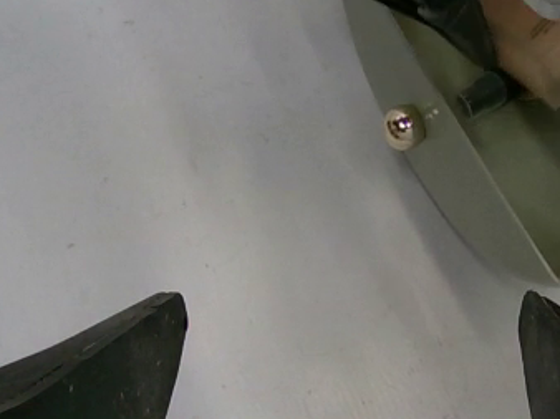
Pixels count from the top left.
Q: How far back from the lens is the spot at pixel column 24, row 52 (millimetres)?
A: 409 millimetres
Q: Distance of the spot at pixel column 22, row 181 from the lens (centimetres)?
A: 37.7 centimetres
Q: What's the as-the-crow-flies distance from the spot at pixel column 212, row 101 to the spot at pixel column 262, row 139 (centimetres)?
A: 3.8 centimetres
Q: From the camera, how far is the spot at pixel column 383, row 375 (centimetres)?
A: 33.4 centimetres
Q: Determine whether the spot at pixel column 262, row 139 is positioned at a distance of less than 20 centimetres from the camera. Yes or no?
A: no
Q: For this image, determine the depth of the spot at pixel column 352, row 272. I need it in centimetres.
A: 35.6 centimetres
